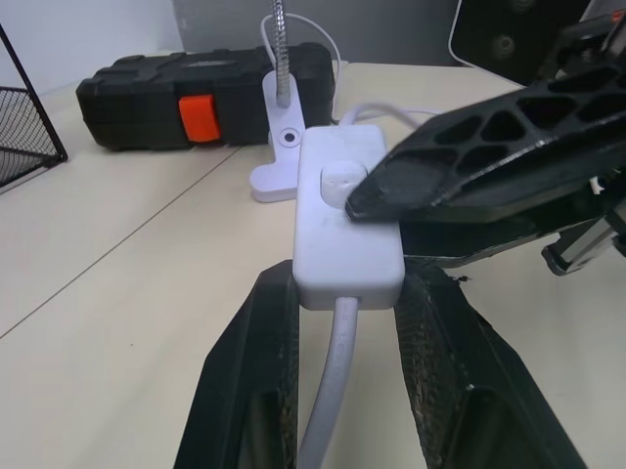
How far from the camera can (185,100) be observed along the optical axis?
0.337 m

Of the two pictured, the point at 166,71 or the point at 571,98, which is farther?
the point at 166,71

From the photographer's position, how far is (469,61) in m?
0.138

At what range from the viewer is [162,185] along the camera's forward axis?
325 millimetres

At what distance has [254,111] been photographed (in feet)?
1.127

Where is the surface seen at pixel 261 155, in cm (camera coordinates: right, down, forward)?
(-4.6, -7.4, 35.3)

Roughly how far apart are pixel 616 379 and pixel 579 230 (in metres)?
0.100

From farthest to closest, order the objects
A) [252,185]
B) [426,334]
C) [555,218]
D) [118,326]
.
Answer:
[252,185] > [118,326] > [555,218] > [426,334]

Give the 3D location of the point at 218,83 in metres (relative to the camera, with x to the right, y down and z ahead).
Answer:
(-0.081, -0.132, 0.330)

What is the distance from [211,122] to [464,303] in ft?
1.057

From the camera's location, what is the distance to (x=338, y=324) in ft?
0.271

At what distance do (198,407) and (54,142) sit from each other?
1.289ft

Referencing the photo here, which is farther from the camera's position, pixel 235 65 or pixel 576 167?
pixel 235 65

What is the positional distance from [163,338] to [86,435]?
0.052 m

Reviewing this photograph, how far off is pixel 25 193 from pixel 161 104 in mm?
140

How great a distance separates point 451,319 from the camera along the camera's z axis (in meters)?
0.067

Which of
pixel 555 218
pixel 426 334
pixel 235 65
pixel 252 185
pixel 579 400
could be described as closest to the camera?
pixel 426 334

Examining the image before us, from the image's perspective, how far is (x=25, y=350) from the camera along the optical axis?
0.651 feet

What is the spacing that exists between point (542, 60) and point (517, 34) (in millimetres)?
12

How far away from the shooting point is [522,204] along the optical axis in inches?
2.97

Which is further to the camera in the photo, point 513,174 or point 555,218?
point 555,218

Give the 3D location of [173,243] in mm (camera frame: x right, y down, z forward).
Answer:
(-94, 5, 261)

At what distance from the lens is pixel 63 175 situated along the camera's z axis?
35.2cm
